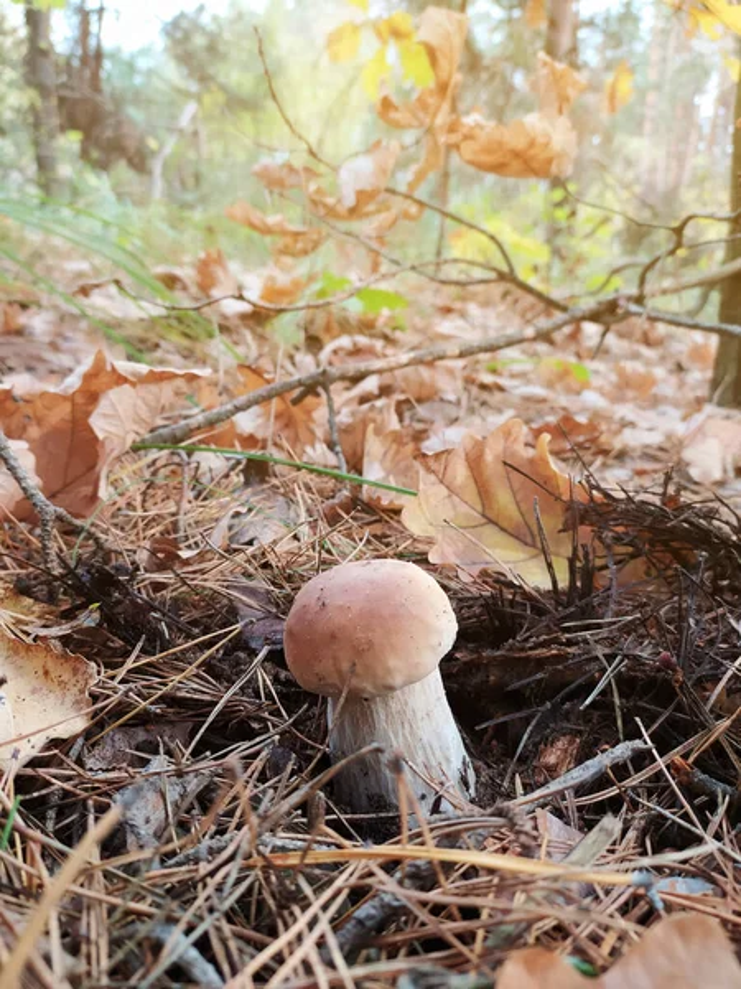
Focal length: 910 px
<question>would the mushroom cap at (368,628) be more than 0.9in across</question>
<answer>Yes.</answer>
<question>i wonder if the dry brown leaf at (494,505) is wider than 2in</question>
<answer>Yes.</answer>
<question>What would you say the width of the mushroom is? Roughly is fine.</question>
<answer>2in.</answer>
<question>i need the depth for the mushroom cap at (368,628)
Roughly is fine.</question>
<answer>11in.</answer>
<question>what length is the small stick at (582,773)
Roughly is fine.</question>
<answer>2in.</answer>
